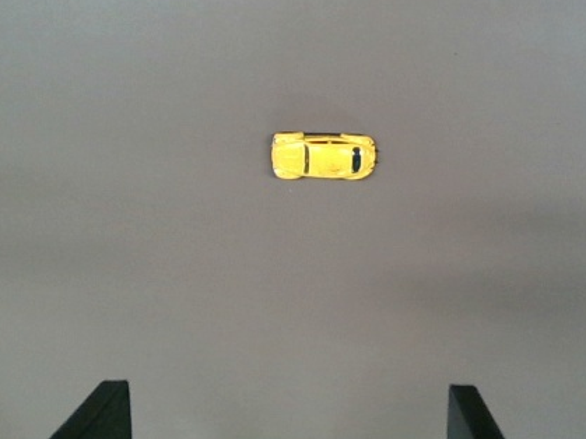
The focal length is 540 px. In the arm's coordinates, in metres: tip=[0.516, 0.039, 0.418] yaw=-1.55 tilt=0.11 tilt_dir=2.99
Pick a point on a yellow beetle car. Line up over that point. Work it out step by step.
Yellow beetle car: pixel (315, 154)
Spot straight below the gripper: (322, 171)
Error right in the picture ≈ -0.007 m
Error up in the picture ≈ 0.017 m
Picture right, in the arm's axes = (cos(yaw), sin(yaw)) = (cos(-1.55), sin(-1.55)) = (0.021, -1.000)
Picture up, in the arm's axes = (-sin(yaw), cos(yaw)) = (1.000, 0.021)
Move = error right · picture right + error up · picture up = -0.007 · (0.021, -1.000) + 0.017 · (1.000, 0.021) = (0.017, 0.007) m
Target = tip + move = (0.516, 0.039) + (0.017, 0.007) = (0.533, 0.046) m
Distance to move = √(0.017² + 0.007²) = 0.018 m
Lined up already (within 0.02 m)? 0.018 < 0.02, so yes
